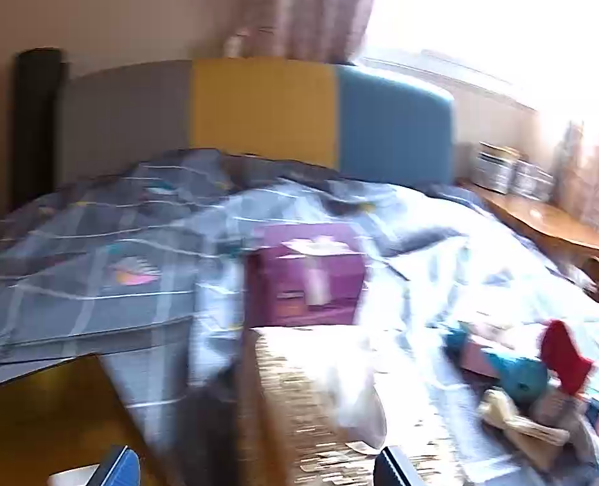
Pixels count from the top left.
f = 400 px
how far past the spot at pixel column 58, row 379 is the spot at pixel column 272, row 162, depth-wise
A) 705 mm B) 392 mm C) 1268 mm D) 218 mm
A
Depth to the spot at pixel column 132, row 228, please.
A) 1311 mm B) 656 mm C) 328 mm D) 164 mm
B
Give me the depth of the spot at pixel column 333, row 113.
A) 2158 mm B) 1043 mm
B
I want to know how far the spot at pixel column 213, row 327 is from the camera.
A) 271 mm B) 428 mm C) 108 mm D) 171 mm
B
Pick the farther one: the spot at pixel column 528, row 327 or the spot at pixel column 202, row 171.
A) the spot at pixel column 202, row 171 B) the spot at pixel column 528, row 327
A
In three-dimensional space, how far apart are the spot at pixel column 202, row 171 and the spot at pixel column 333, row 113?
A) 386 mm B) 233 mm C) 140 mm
A
